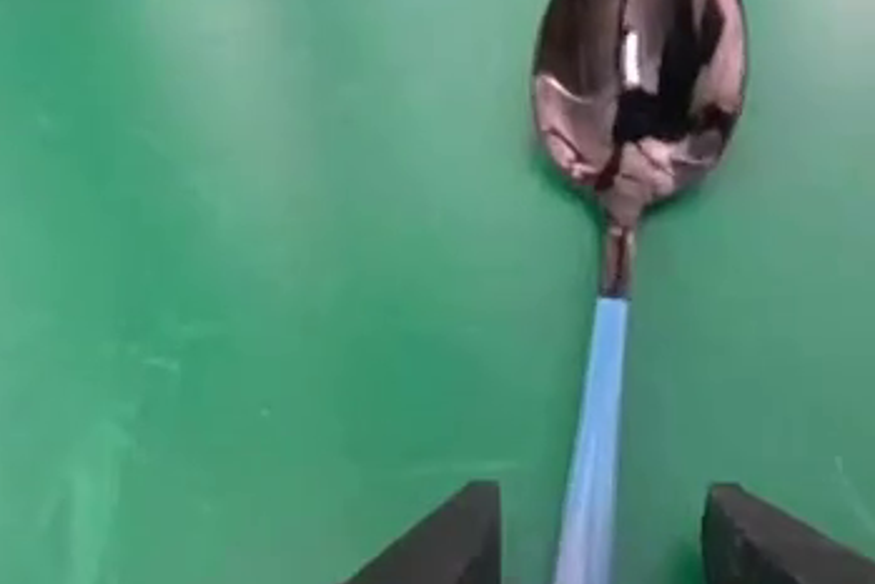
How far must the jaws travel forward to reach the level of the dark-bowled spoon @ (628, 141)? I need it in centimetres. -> 6 centimetres.
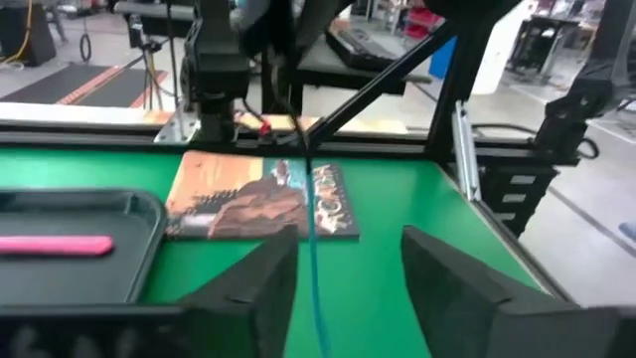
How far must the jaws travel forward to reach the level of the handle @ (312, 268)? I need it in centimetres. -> 18 centimetres.
